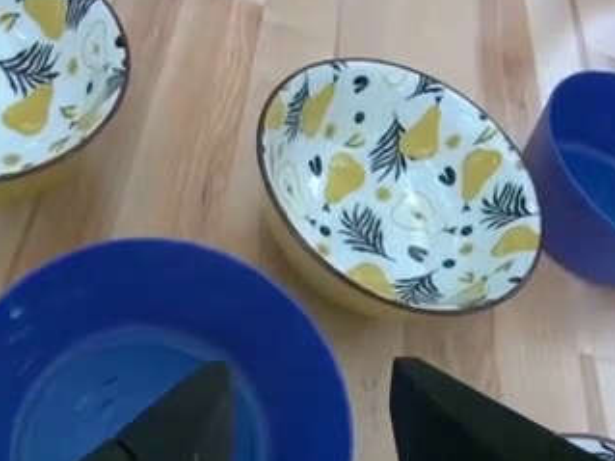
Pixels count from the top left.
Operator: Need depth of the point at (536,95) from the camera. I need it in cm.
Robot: 40.5 cm
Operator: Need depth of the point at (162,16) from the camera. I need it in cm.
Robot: 33.6 cm
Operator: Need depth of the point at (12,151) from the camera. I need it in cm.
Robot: 24.8 cm
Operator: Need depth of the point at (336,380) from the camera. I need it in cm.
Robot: 20.0 cm
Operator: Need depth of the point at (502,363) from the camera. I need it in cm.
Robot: 28.3 cm
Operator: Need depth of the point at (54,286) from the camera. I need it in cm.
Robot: 19.6 cm
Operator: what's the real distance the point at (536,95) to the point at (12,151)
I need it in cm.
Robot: 30.8 cm
